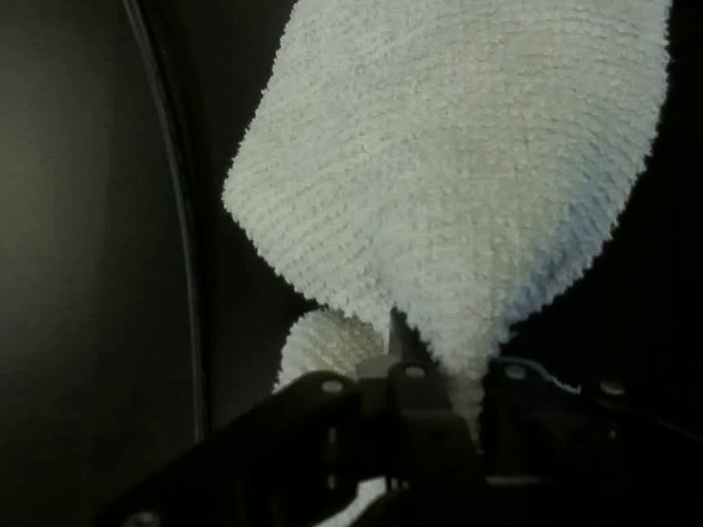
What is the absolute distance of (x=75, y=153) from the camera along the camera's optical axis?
269mm

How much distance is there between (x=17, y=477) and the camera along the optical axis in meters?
0.31

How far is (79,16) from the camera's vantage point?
0.833 feet

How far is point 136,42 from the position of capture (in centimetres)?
25.8

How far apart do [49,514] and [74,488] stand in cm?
2.3

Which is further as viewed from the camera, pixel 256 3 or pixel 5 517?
pixel 5 517

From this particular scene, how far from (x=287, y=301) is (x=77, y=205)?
112 millimetres

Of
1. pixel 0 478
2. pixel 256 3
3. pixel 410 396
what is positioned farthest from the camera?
pixel 0 478

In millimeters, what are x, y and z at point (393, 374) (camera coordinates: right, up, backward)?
(9, -24, -128)

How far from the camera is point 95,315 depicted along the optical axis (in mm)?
291

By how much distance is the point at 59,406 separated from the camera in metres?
0.30

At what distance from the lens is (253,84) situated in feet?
0.87

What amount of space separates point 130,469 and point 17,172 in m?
0.17

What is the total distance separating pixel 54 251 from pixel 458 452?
9.88 inches

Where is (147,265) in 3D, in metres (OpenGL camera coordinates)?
(-0.101, -0.001, -0.286)

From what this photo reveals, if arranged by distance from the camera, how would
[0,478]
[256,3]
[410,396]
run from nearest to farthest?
[410,396] < [256,3] < [0,478]

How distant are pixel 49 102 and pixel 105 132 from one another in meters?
0.03

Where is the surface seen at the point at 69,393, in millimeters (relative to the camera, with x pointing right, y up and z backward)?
(-148, -68, -302)

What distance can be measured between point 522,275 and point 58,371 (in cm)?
25.4

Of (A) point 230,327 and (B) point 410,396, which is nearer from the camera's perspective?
(B) point 410,396

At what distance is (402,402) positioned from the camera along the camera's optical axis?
0.368 ft

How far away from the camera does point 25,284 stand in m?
0.28
